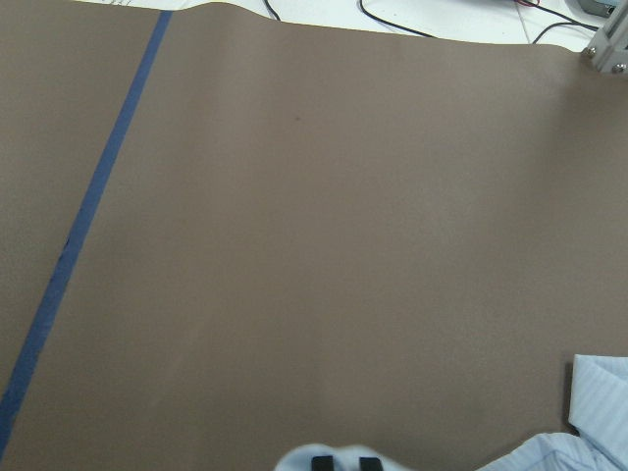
**Question:** Answer this for the image: point [377, 20] closer to the camera than point [420, 325]?
**Answer:** No.

**Question:** Which of point [406, 245] and point [430, 54] is at the greater distance from the camera?
**Answer:** point [430, 54]

**Question:** Which is the more faraway one, point [434, 150] or point [325, 235]?
**Answer:** point [434, 150]

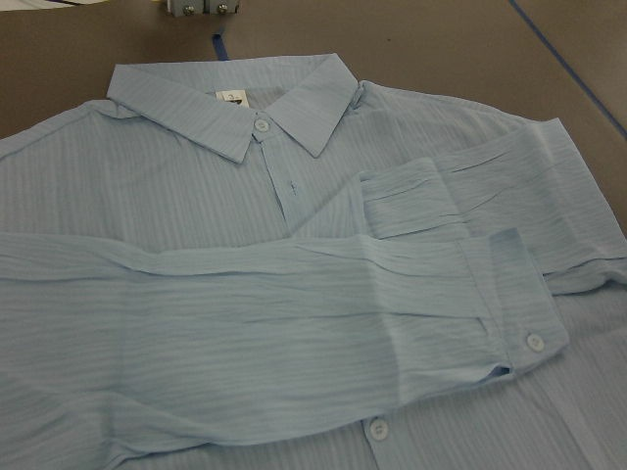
**Question:** Answer this for the image: point [508, 343] closer to the camera than point [607, 164]?
**Answer:** Yes.

**Question:** Which of point [522, 142] and point [249, 152] is at the greater distance from the camera?
**Answer:** point [522, 142]

**Question:** Which is the more faraway one, point [498, 224] or point [586, 58]?
**Answer:** point [586, 58]

